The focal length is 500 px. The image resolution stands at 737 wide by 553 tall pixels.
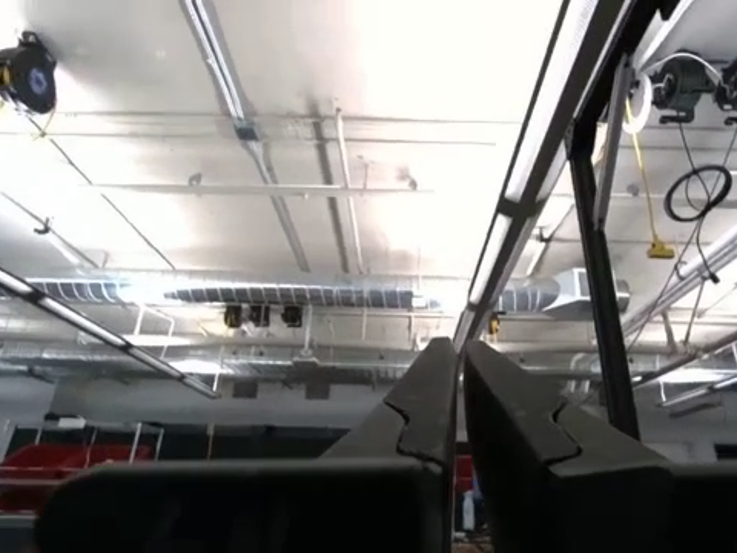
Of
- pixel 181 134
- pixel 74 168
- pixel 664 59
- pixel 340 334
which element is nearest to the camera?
pixel 664 59

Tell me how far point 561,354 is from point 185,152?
3680 mm

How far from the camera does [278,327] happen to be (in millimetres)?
4725

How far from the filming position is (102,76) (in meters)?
2.404

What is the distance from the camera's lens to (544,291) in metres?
3.530

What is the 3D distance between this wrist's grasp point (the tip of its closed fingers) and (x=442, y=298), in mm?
3651

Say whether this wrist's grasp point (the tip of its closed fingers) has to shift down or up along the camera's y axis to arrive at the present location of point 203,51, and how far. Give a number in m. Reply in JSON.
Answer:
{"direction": "up", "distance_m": 0.978}

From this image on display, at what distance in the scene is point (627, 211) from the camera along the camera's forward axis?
295.7cm

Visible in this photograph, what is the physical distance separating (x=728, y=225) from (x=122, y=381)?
5.534 metres

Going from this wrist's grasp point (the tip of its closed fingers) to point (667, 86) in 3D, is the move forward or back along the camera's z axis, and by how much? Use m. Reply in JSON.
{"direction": "forward", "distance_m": 1.889}

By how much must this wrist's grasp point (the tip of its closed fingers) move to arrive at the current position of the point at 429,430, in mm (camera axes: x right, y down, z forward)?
(-12, 0, -43)

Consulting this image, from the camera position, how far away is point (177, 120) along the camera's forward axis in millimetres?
2638

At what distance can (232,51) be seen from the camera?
2213 mm

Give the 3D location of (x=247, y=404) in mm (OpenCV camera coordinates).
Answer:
(-1197, 1286, 5088)

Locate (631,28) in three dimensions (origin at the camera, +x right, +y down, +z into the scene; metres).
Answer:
(0.515, -0.486, 0.927)

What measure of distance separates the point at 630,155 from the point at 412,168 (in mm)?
1201

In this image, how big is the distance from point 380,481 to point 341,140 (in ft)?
8.920

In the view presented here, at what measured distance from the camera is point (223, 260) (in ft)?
12.751

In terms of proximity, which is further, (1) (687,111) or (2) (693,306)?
(2) (693,306)

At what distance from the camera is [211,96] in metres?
2.465

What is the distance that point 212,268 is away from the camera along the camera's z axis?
13.041 ft

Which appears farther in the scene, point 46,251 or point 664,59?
point 46,251

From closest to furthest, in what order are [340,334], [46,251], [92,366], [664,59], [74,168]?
[664,59] → [74,168] → [46,251] → [340,334] → [92,366]

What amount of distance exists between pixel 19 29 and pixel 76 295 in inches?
87.57

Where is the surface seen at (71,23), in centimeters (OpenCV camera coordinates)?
(-122.3, -104.5, 216.4)

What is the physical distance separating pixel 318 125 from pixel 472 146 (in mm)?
831

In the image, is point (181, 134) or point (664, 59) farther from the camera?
point (181, 134)
